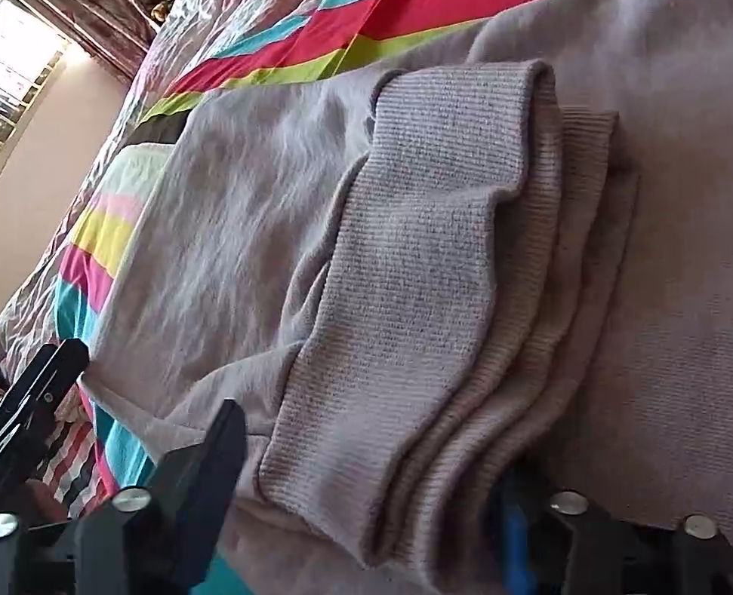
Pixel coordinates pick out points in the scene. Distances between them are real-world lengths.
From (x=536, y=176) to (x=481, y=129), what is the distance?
0.064 feet

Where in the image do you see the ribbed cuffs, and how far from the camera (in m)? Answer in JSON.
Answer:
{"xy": [444, 342], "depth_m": 0.108}

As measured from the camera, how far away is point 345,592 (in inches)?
4.99

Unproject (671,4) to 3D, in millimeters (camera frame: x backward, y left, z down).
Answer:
(-116, -111, -105)

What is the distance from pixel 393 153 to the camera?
133 mm

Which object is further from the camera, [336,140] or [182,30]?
[182,30]

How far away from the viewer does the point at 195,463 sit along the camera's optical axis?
8.8cm

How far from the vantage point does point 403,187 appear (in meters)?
0.128

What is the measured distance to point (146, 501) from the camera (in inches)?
2.86

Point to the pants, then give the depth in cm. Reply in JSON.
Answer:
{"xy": [497, 267], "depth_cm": 10.8}

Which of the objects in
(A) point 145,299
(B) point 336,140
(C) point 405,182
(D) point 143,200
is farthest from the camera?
(D) point 143,200

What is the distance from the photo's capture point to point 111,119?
1.895 m

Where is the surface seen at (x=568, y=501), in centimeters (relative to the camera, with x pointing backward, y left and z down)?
(-7.8, -4.0, 4.0)

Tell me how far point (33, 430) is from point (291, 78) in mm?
288

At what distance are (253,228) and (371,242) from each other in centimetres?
8.8

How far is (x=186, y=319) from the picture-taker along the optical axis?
0.205m

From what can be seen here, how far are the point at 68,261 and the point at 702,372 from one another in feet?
1.974

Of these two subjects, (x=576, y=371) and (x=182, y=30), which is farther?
(x=182, y=30)

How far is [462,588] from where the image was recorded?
10.6 centimetres
